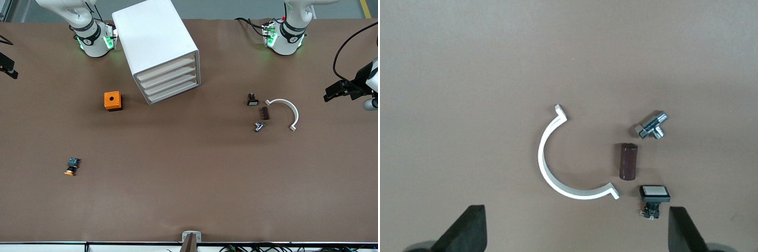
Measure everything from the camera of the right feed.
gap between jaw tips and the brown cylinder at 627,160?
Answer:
roughly 38.8 cm
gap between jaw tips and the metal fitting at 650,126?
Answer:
roughly 39.0 cm
